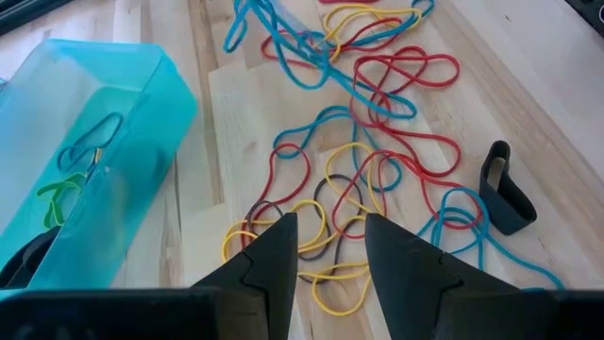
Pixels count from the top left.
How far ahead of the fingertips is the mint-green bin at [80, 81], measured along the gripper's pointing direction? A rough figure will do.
About 0.28 m.

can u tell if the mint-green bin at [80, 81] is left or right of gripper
Left.

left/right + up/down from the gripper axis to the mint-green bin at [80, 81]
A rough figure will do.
0.28 m left, then 0.03 m up.

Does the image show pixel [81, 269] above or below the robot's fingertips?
Below.

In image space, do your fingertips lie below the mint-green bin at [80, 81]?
Yes.

